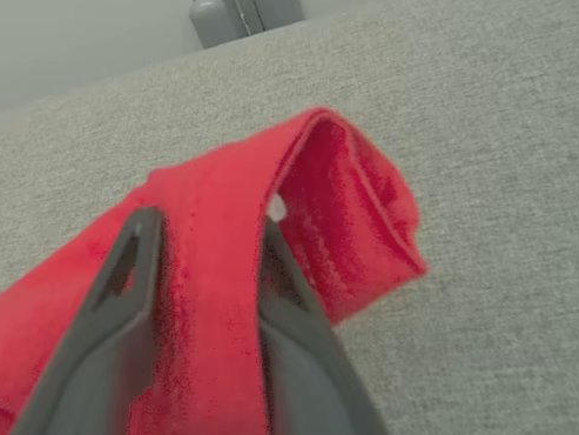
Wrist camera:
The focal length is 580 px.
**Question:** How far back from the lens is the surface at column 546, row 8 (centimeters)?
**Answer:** Maybe 24.8 centimeters.

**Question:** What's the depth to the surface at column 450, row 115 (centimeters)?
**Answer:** It's 22.1 centimeters away.

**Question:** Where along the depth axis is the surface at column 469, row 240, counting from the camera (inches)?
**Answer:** 7.4 inches or so.

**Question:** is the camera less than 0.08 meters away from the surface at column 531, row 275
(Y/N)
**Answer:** N.

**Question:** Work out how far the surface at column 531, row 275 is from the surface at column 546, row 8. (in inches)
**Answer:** About 5.0 inches, straight-line.

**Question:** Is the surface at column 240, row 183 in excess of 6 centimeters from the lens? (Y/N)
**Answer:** Y.

